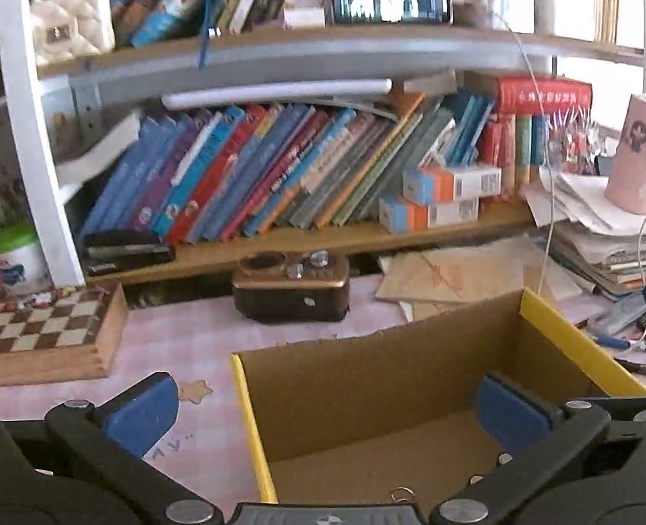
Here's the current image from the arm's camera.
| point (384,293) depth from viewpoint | 58.8 cm |
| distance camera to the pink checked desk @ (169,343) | 52.2 cm |
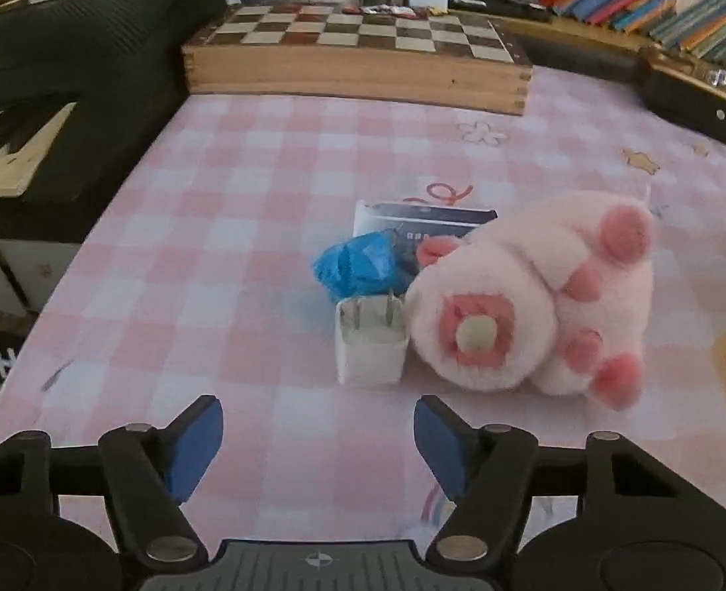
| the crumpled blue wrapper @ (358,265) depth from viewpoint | 20.0 cm |
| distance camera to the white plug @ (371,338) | 19.0 cm |
